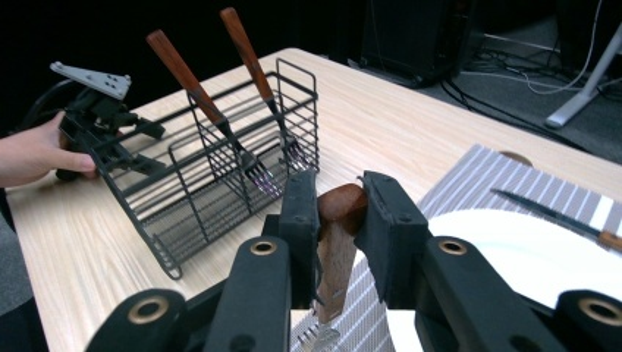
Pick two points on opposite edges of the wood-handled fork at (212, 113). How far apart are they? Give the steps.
Actual size: about 20.2 cm
Endpoints: (151, 33), (276, 197)
Size in the image = sqrt((276 - 151)^2 + (197 - 33)^2) = 206 px
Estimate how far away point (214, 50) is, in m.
1.26
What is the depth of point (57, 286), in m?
0.32
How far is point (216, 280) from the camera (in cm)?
31.8
